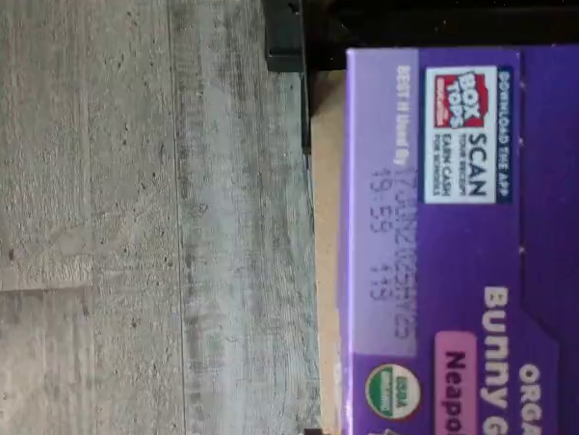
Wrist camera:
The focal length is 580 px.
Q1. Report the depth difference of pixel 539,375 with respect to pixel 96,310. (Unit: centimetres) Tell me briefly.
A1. That's about -27.9 centimeters.

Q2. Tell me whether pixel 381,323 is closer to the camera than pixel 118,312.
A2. Yep.

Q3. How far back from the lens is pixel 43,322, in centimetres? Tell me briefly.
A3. Maybe 38.2 centimeters.

